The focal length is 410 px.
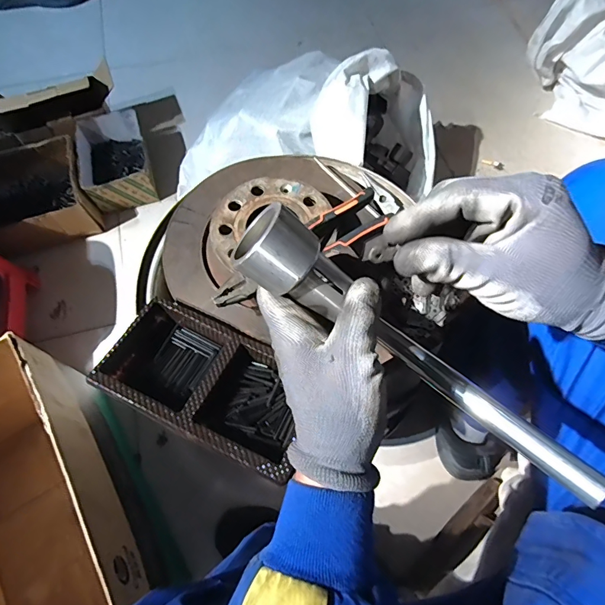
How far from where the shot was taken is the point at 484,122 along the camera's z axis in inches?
41.94

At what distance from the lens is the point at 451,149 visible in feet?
3.388

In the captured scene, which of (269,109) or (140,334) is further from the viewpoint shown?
(269,109)

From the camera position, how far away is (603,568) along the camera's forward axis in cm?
23.3

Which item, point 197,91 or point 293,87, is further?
point 197,91

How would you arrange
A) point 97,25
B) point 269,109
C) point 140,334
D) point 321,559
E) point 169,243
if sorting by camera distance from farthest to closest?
point 97,25, point 269,109, point 169,243, point 140,334, point 321,559

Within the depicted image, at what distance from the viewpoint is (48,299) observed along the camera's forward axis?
33.09 inches

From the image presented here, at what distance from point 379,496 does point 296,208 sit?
20.23 inches

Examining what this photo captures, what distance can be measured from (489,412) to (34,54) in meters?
1.437

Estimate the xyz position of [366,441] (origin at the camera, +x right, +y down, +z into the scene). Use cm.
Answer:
(3.6, 7.8, 23.3)

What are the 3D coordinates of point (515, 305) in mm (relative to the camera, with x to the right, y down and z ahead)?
(121, 2, 235)

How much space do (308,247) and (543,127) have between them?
3.567 feet

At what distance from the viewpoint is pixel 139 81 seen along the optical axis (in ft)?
3.648

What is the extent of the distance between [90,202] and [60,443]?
55.2 centimetres

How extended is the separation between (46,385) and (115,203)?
0.503 meters

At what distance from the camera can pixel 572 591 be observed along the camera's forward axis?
0.762 feet

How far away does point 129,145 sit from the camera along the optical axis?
0.986 meters

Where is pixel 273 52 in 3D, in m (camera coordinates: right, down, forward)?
(-0.083, -0.710, 1.173)

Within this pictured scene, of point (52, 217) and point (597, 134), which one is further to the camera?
point (597, 134)

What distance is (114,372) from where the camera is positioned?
17.25 inches

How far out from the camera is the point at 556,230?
8.53 inches

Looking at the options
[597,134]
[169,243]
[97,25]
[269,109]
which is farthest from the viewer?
[97,25]

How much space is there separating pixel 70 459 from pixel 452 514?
0.580 meters
